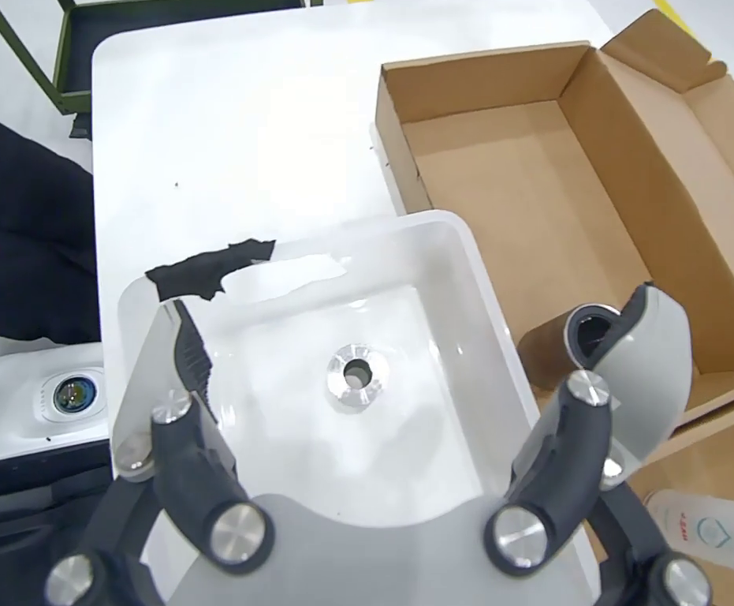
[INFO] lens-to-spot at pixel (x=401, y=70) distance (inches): 11.5
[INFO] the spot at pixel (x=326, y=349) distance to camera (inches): 11.6
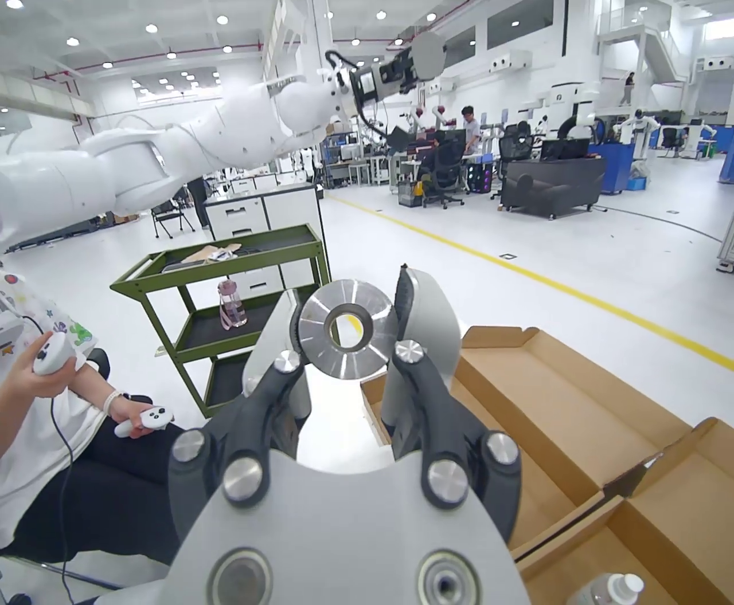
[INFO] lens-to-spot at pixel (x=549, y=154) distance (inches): 119.5
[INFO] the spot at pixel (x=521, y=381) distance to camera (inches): 19.7
